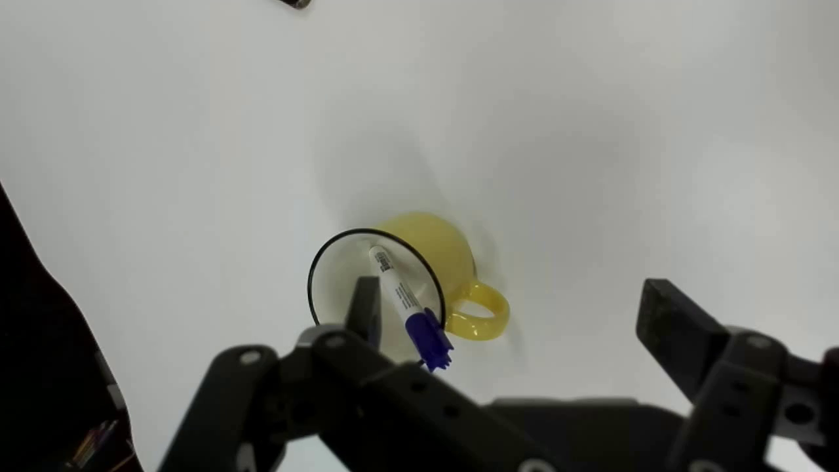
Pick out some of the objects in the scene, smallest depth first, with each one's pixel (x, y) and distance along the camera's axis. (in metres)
- blue marker: [422, 326]; 0.288 m
- yellow mug: [430, 254]; 0.300 m

